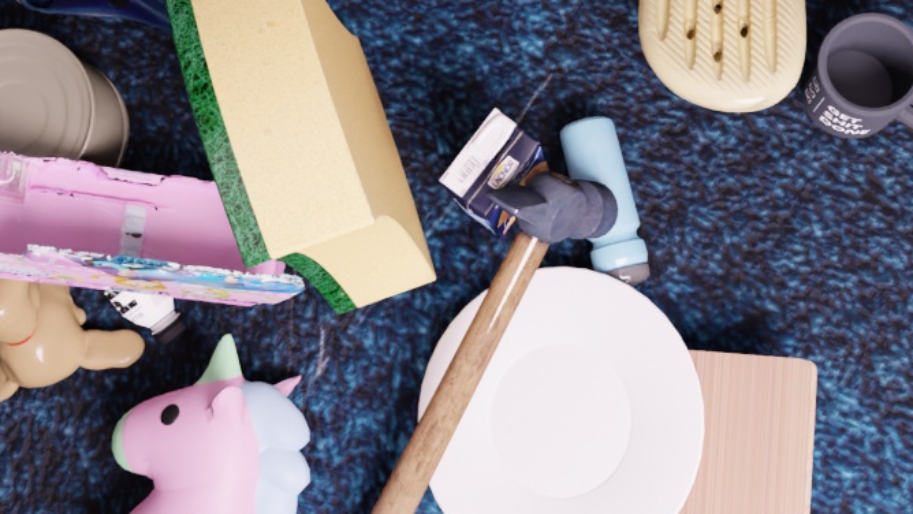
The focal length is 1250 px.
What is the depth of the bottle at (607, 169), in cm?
89.1
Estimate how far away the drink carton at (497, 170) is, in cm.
85.6
